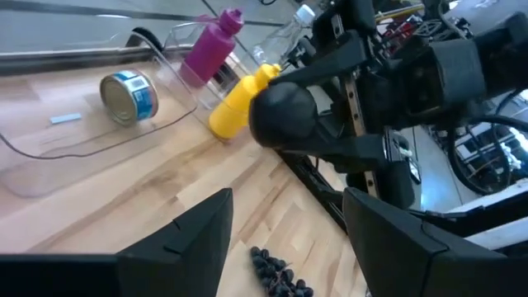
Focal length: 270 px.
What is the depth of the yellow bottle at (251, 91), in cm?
57.3
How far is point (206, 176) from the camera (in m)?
0.503
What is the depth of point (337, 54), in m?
0.213
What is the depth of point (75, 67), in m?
0.443
